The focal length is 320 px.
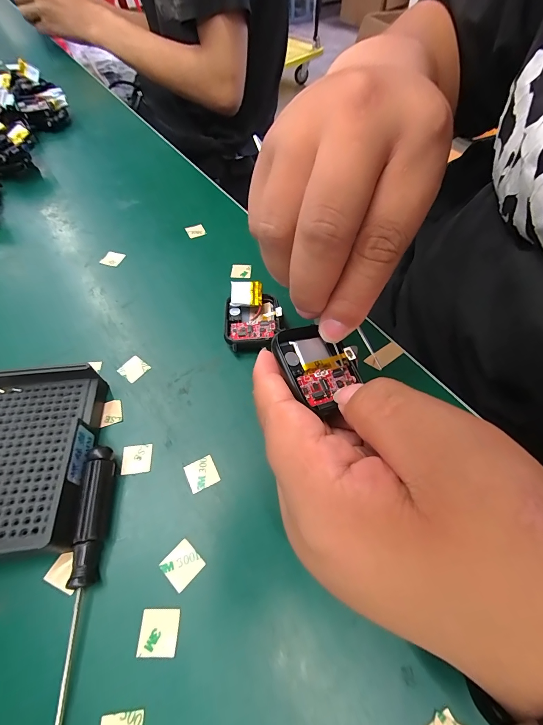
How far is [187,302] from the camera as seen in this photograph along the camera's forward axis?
0.782 feet

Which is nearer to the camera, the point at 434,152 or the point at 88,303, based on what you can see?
the point at 434,152

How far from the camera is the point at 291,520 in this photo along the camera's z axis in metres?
0.11

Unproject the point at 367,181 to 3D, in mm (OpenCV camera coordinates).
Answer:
(34, -65, 114)

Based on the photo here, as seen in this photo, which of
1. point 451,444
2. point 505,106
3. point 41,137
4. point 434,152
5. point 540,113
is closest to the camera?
point 451,444

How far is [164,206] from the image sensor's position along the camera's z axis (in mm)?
303

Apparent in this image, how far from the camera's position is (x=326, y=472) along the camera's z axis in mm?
100

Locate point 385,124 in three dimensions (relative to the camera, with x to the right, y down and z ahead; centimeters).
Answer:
(4.0, -8.3, 11.1)

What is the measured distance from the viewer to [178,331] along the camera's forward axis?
22.1cm

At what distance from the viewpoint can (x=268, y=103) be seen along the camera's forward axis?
2.177 ft

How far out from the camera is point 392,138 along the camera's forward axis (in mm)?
113

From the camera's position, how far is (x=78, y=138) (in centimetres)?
39.0

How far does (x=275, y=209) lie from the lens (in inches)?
4.99

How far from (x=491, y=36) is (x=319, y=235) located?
0.25 meters

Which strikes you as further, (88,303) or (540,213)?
(88,303)

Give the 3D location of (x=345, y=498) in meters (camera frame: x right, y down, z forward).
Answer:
(0.022, 0.040, 0.094)

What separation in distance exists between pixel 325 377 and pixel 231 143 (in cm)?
68.2

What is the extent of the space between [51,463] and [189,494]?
69 mm

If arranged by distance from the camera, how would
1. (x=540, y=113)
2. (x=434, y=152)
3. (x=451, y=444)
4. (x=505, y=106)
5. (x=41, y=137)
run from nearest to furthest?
(x=451, y=444) → (x=434, y=152) → (x=540, y=113) → (x=505, y=106) → (x=41, y=137)

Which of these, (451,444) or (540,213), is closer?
(451,444)

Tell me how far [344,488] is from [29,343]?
0.22 m

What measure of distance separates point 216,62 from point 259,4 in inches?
4.74

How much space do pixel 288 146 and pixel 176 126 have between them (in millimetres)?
645
